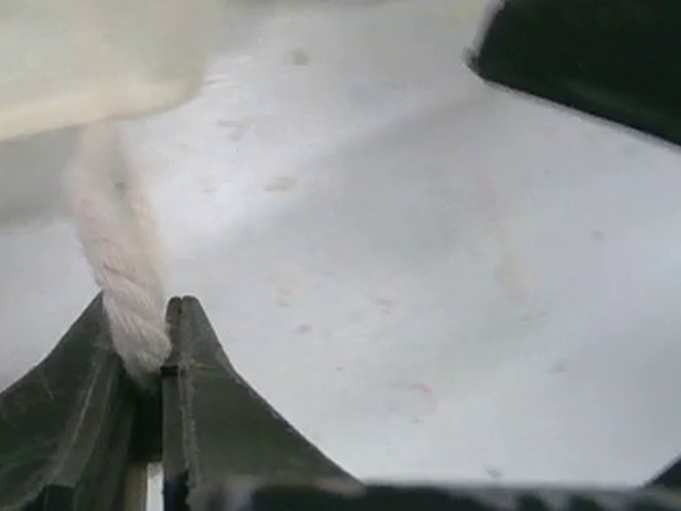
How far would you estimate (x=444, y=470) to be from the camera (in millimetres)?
309

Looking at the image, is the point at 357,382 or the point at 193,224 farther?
the point at 357,382

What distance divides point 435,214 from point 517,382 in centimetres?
6.8

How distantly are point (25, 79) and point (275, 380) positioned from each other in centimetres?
14.1

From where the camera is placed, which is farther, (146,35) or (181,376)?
(146,35)

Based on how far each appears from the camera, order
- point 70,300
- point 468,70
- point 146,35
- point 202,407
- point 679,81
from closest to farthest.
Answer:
point 202,407, point 679,81, point 146,35, point 70,300, point 468,70

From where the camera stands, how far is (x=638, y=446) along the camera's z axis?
36.9 centimetres

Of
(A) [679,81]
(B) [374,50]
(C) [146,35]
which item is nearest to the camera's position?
(A) [679,81]

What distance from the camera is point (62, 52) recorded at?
0.162m

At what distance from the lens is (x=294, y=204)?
0.941 ft

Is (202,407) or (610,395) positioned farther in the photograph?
(610,395)

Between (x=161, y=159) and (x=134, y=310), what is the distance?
0.139 metres

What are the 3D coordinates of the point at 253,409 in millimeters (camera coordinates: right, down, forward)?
(-10, 16, 95)

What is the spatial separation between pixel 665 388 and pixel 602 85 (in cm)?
26.6

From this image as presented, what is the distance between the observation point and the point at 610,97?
144 mm

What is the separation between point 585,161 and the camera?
37.4 centimetres

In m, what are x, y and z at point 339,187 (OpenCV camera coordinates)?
(-0.002, -0.023, 0.299)

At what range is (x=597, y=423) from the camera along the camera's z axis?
356 mm

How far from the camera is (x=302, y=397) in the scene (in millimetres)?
279

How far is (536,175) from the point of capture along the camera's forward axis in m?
0.356

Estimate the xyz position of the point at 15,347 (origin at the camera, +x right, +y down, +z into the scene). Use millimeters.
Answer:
(-87, 25, 227)

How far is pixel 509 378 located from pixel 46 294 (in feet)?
0.568

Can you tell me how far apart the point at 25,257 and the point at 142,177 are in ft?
0.143
